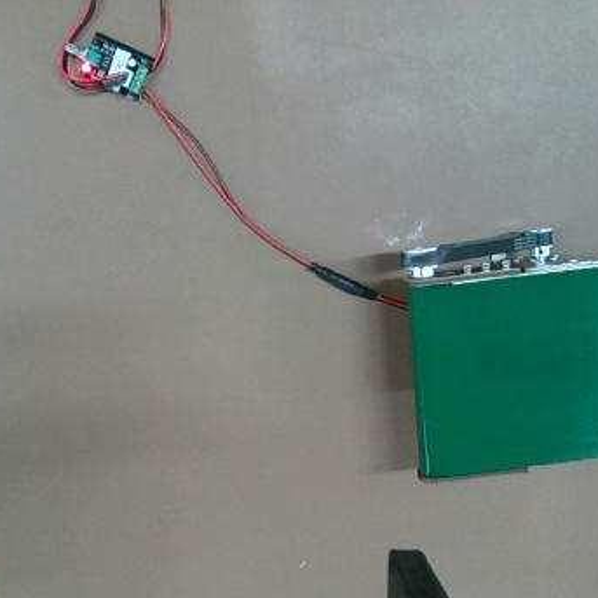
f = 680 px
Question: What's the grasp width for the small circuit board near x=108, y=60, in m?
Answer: 0.03m

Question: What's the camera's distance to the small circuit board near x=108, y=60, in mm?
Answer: 510mm

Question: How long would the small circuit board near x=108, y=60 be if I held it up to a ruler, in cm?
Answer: 5cm

